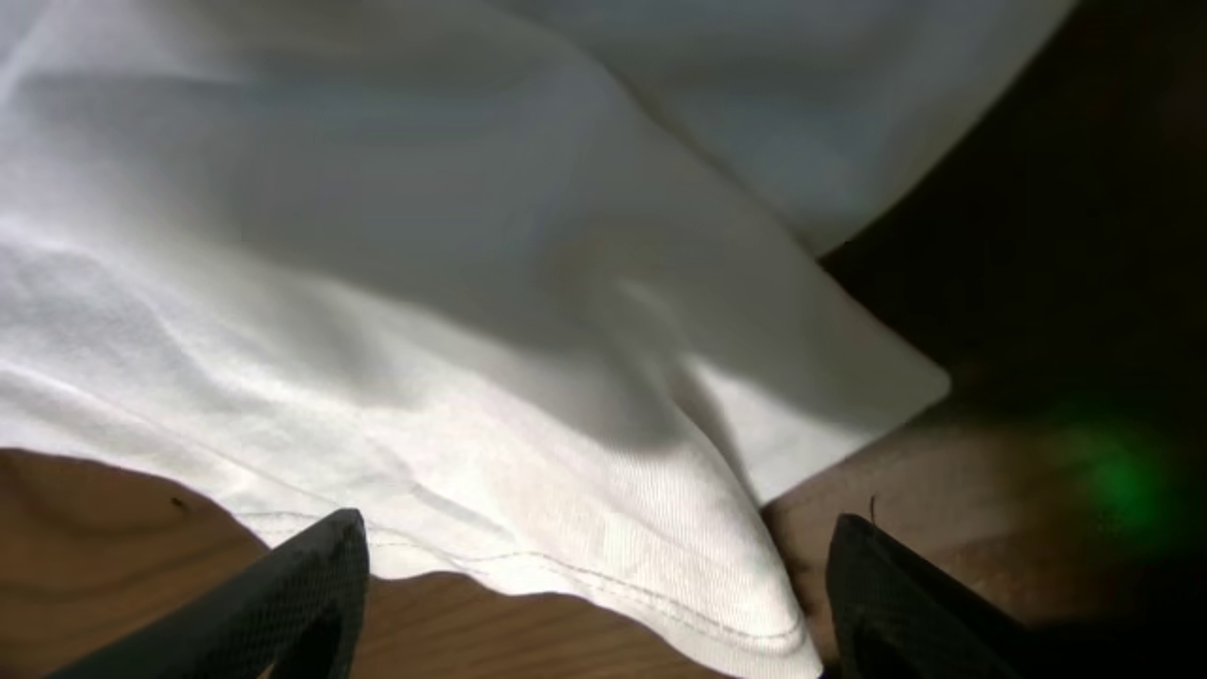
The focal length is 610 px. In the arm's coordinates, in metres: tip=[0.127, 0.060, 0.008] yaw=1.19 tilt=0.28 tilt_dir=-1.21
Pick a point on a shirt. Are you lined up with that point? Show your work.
Shirt: pixel (568, 380)
Going straight down, the gripper lands at: (616, 484)
Gap right in the picture ≈ -0.008 m
Gap up in the picture ≈ 0.020 m
Picture right, in the arm's axes = (cos(yaw), sin(yaw)) = (cos(1.19), sin(1.19)) = (0.372, 0.928)
Picture up, in the arm's axes = (-sin(yaw), cos(yaw)) = (-0.928, 0.372)
Move = gap right × picture right + gap up × picture up = -0.008 × (0.372, 0.928) + 0.020 × (-0.928, 0.372) = (-0.022, 0.000) m
Goal = tip + move = (0.127, 0.060) + (-0.022, 0.000) = (0.105, 0.060) m
Distance to move = √((-0.022)² + 0.000²) = 0.022 m
Lined up (within 0.02 m)? 0.022 ≥ 0.02, so no
